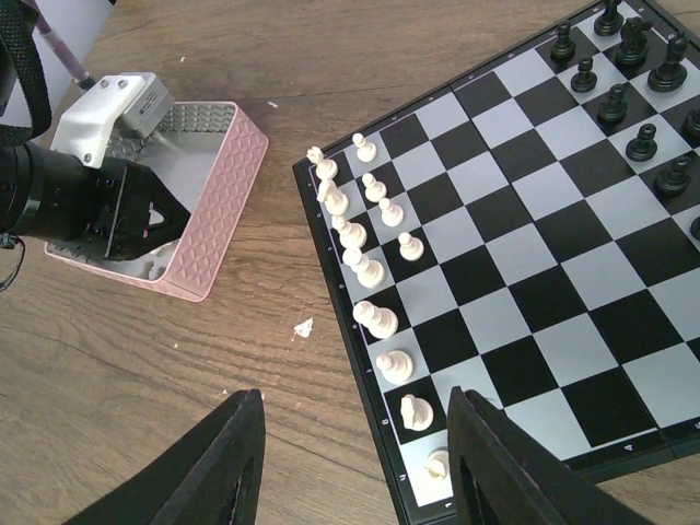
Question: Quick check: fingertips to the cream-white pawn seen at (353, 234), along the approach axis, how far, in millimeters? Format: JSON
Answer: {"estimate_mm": 207}

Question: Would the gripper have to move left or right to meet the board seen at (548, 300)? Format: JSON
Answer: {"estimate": "right"}

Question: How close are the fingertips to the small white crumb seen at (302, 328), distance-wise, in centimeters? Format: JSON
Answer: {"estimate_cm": 23}

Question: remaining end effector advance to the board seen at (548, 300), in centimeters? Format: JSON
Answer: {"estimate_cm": 14}

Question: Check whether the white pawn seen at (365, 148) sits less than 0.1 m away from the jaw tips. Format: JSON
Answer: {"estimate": false}

